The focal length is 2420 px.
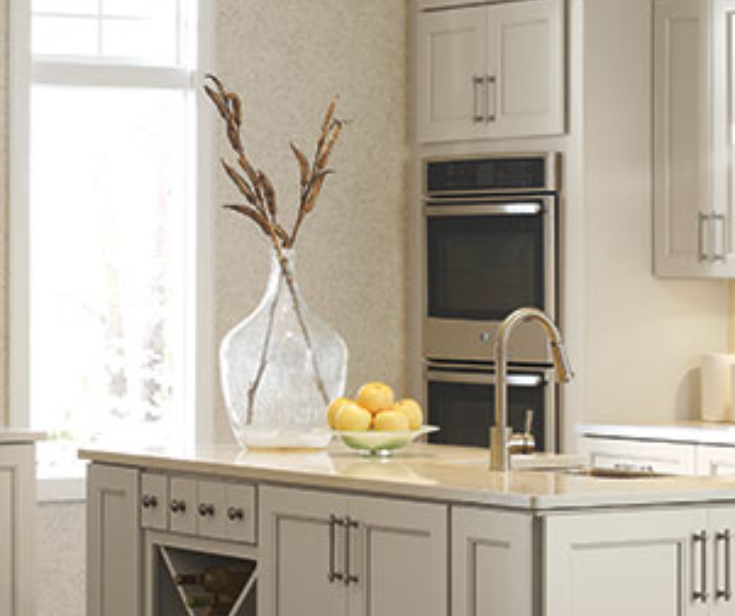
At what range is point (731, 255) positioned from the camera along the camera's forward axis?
765 centimetres

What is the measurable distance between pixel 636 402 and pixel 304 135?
1.46 meters

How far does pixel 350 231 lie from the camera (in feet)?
27.4

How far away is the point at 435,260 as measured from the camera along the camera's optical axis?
27.2 ft

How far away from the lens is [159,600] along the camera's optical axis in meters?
6.15

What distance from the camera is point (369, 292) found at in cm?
840

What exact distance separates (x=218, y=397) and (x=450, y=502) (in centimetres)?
308

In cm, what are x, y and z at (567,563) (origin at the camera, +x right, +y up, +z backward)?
(40, -52, -489)

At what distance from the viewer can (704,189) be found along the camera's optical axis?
7729mm

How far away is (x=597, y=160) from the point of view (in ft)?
25.5

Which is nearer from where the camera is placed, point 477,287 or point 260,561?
point 260,561

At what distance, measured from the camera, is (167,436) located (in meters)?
8.08

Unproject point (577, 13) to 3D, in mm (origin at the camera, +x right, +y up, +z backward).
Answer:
(670, 940, -7745)

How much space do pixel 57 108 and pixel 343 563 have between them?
2997mm

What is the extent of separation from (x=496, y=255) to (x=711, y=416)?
0.88 metres

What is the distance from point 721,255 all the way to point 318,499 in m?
2.61

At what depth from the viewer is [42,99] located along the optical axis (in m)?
7.92

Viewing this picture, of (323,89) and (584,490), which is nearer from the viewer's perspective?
(584,490)

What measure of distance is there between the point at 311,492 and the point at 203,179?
2740 millimetres

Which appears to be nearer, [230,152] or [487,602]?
[487,602]

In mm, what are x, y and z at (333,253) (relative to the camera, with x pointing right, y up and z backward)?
(-118, 189, -8337)
